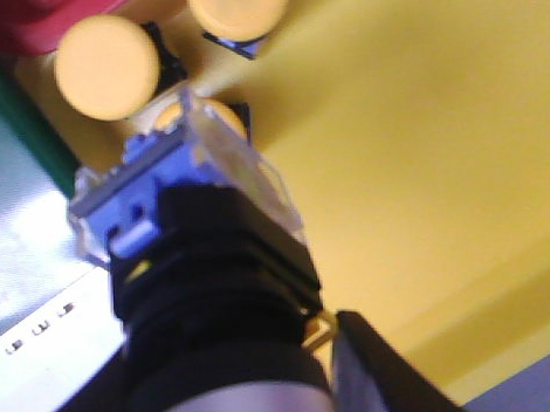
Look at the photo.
The spot at x=9, y=198 appears at a camera distance of 228 mm.
Comparing the spot at x=289, y=330 with the spot at x=399, y=229, the object at greater depth is the spot at x=399, y=229.
Of the spot at x=238, y=266 and the spot at x=268, y=28, the more distant from the viewpoint is the spot at x=268, y=28.
